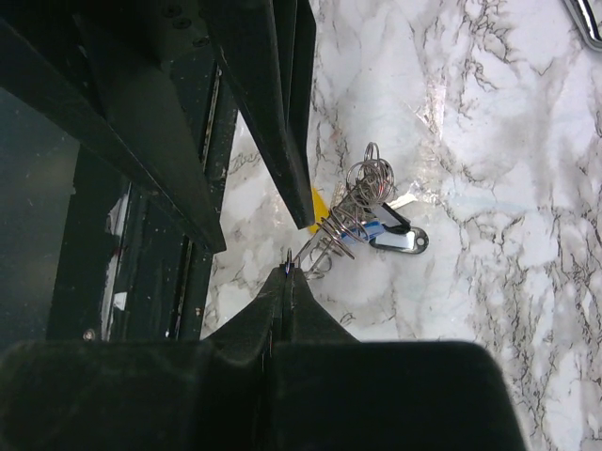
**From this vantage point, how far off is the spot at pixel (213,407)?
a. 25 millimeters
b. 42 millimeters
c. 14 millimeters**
b.

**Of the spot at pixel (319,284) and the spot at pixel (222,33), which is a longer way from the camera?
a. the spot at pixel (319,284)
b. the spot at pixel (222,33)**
a.

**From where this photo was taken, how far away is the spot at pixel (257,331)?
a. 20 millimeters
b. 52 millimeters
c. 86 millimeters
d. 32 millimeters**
c.

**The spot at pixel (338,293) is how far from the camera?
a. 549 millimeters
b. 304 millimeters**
b.

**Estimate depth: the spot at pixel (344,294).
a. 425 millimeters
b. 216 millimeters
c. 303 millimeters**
c.

